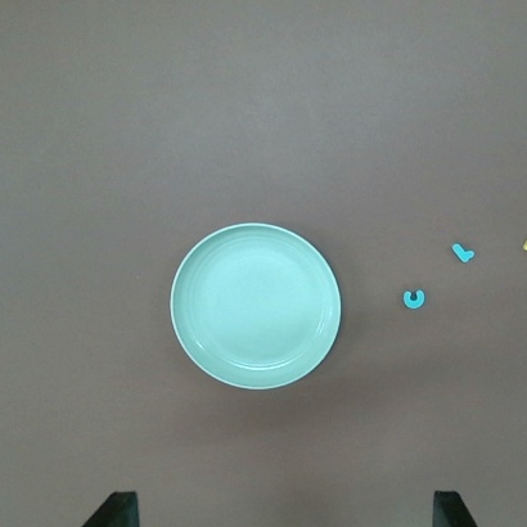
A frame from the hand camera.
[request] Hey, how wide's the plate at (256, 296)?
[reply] 19.6 cm
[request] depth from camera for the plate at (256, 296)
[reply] 59.7 cm
